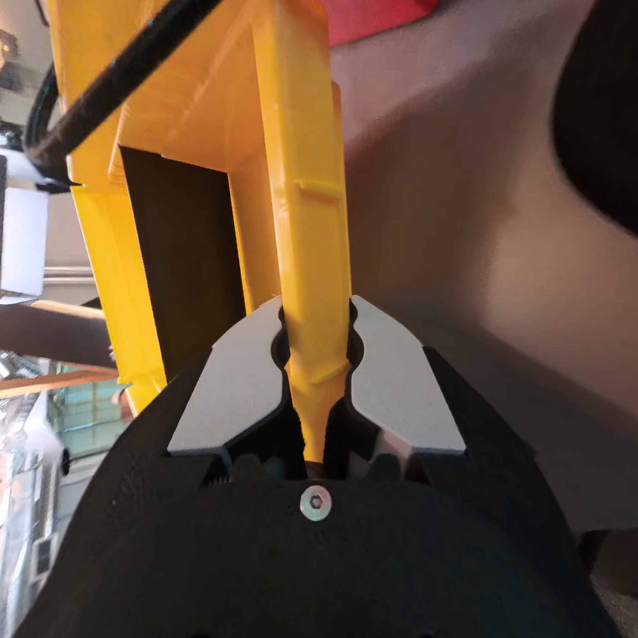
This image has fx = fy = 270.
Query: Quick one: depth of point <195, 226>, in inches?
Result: The depth is 8.1 in.
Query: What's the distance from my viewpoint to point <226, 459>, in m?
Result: Depth: 0.062 m.
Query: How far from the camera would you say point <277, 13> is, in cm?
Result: Estimated at 8.3 cm.
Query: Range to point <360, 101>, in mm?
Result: Depth: 157 mm.
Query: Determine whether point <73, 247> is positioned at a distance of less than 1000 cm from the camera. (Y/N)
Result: Y.
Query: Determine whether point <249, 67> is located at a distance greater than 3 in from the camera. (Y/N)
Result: Y.
